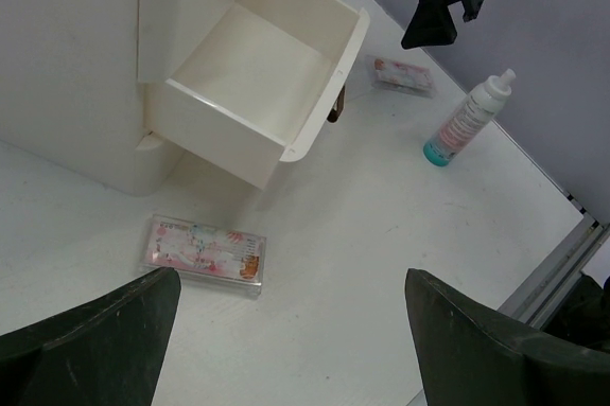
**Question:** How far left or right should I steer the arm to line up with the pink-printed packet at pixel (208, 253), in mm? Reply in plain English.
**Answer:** Probably 89 mm left.

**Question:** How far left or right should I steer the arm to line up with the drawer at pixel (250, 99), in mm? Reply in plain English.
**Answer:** Probably 52 mm left.

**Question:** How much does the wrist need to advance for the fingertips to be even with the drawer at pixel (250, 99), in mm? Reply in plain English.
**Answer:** About 293 mm.

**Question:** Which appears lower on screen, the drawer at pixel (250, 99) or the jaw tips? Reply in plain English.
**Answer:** The jaw tips are lower in the picture.

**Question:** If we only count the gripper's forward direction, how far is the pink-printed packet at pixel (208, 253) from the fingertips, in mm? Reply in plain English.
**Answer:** 156 mm more.

